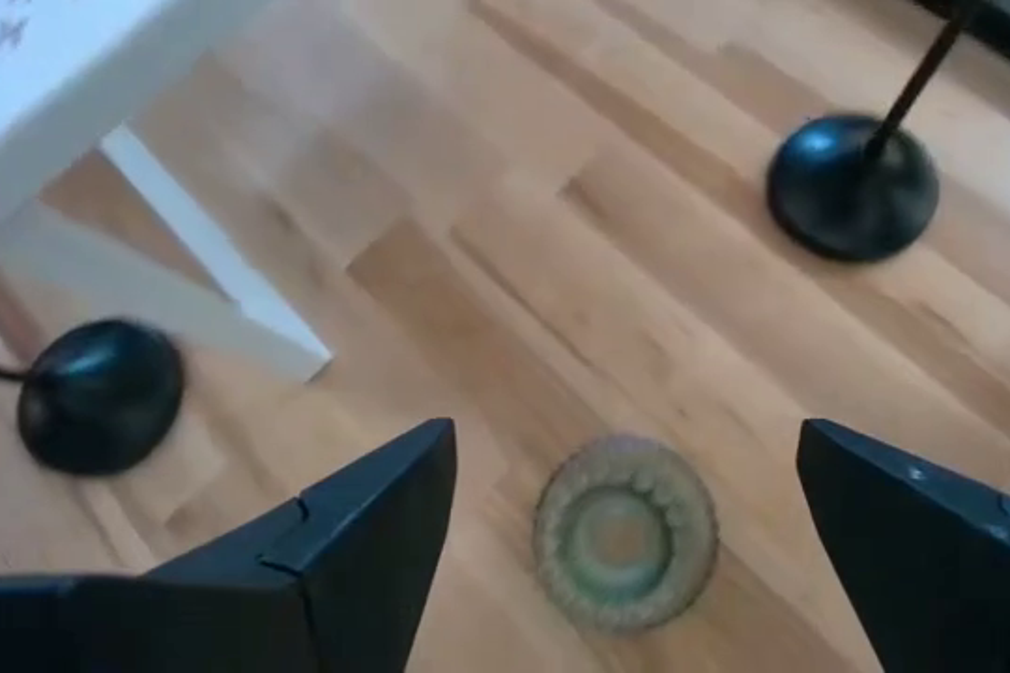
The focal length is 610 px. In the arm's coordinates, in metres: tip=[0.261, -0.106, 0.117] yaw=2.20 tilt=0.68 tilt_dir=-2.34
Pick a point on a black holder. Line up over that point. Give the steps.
Black holder: pixel (103, 382)
Spot straight below the gripper: (655, 485)
Error right in the image ≈ -0.224 m
Error up in the image ≈ 0.041 m
Image right, in the arm's axes = (cos(yaw), sin(yaw)) = (cos(2.20), sin(2.20)) = (-0.589, 0.808)
Image up, in the arm's axes = (-sin(yaw), cos(yaw)) = (-0.808, -0.589)
Move = error right × image right + error up × image up = -0.224 × (-0.589, 0.808) + 0.041 × (-0.808, -0.589) = (0.099, -0.205) m
New position = tip + move = (0.261, -0.106) + (0.099, -0.205) = (0.360, -0.311) m
Distance to move = √(0.099² + (-0.205)²) = 0.228 m
Lined up already (within 0.02 m)? 0.228 ≥ 0.02, so no
